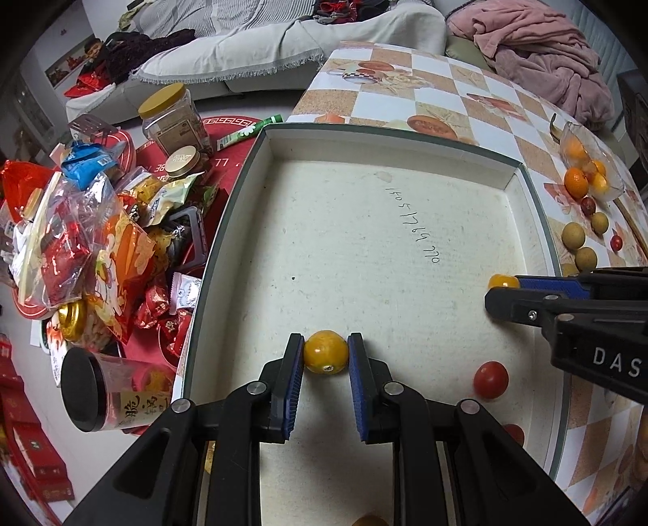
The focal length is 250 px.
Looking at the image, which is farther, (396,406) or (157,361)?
(157,361)

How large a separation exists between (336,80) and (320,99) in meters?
0.059

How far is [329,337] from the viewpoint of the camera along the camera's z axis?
0.370 ft

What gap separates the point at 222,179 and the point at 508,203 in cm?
46.7

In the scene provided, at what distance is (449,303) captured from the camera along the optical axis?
135 millimetres

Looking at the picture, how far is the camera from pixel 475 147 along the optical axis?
0.477 ft

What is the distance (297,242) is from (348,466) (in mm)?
135

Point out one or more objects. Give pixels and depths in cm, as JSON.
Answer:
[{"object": "box tray", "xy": [510, 178], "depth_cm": 15.6}, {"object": "yellow tomato", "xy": [326, 351], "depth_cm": 10.9}, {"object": "white tray", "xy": [405, 227], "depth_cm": 15.4}]

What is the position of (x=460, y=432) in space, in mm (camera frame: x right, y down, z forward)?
(40, 46, 56)

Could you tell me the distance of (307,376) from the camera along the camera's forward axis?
0.124 m

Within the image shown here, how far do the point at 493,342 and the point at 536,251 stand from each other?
7.6 cm

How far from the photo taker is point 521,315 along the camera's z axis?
9.6 centimetres

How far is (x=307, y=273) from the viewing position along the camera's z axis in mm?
145

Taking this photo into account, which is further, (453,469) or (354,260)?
(354,260)

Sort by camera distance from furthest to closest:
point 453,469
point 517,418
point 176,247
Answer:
point 176,247 > point 517,418 > point 453,469

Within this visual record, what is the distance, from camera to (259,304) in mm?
140

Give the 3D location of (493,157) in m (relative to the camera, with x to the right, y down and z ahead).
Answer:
(0.130, -0.093, 0.146)

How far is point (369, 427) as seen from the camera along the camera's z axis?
0.065 metres
